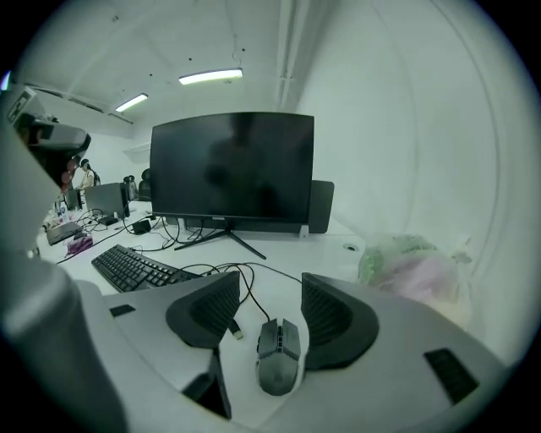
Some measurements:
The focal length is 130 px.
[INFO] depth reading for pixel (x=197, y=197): 41.0 cm
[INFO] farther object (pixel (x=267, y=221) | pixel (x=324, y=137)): pixel (x=324, y=137)
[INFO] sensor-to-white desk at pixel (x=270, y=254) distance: 43.5 cm
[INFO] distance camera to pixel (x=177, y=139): 35.9 cm
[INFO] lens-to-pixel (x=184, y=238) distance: 48.5 cm
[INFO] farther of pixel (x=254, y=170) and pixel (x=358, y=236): pixel (x=358, y=236)
